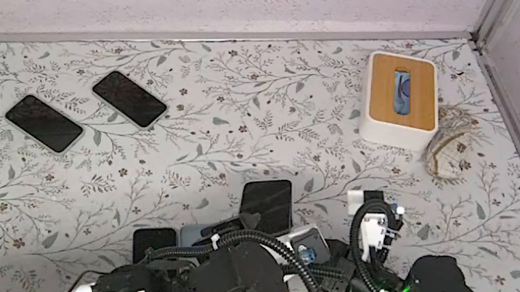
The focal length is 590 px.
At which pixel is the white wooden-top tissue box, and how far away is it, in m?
(400, 95), 1.107 m
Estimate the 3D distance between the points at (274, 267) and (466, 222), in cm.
58.3
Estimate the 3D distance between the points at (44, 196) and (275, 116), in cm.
44.7
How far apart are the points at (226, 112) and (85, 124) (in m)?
0.267
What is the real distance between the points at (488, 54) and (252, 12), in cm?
52.7
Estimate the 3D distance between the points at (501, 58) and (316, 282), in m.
0.791
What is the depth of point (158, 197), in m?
1.002
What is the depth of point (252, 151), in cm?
105.9
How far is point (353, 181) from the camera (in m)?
1.026
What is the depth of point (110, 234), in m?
0.957
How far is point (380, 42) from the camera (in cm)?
124.2
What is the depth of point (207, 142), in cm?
107.4
